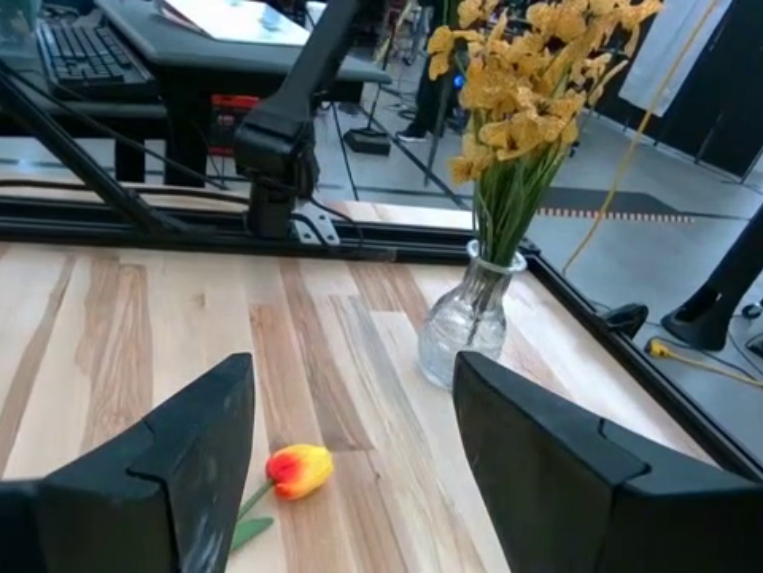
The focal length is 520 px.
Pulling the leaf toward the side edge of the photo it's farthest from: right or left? right
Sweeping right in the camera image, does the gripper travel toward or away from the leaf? away from
